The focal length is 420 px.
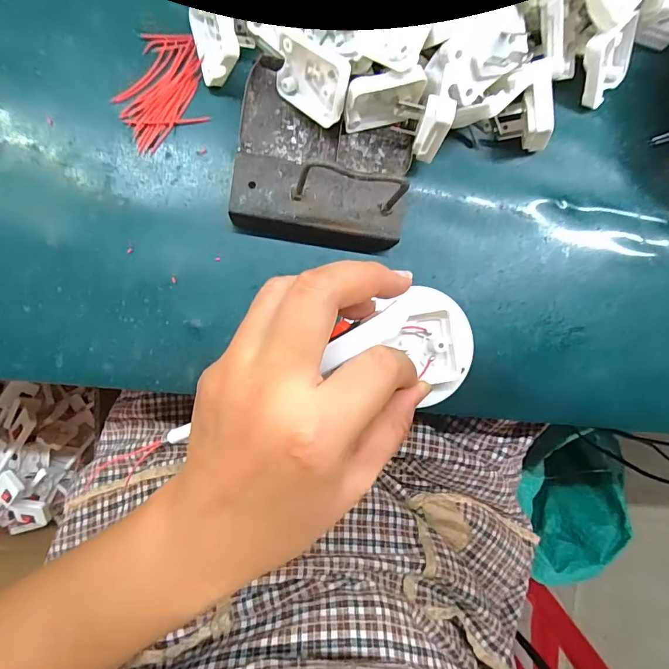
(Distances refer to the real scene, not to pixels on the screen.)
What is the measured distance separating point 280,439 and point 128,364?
16.7 centimetres

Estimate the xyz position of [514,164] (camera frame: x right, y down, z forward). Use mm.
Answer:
(131, -123, 306)

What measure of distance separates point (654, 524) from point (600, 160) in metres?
1.415

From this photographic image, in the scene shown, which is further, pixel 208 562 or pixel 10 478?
pixel 10 478

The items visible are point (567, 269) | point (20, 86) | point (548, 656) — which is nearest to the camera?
point (20, 86)

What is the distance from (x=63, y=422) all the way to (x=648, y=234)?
784mm

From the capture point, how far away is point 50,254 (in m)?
0.264

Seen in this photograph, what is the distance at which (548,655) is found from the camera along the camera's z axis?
909 millimetres

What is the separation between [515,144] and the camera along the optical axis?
305mm

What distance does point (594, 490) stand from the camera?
72.2 cm

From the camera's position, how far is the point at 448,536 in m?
0.357

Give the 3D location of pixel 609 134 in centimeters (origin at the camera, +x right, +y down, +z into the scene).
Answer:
(20.4, -14.9, 31.2)

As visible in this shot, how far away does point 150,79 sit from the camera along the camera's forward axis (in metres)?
0.267

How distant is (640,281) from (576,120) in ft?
0.424

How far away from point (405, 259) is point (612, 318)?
0.538ft

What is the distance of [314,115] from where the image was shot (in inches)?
10.48

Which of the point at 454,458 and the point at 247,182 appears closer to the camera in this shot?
the point at 247,182

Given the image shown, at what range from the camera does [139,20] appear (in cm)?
26.7

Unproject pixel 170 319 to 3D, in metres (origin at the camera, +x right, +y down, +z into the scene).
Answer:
(-0.107, -0.010, 0.275)

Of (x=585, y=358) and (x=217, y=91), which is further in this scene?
(x=585, y=358)

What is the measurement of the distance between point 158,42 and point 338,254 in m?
0.176

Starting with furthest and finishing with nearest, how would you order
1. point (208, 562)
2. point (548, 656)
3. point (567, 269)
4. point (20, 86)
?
point (548, 656) → point (567, 269) → point (20, 86) → point (208, 562)

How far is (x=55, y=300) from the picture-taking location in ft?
0.873
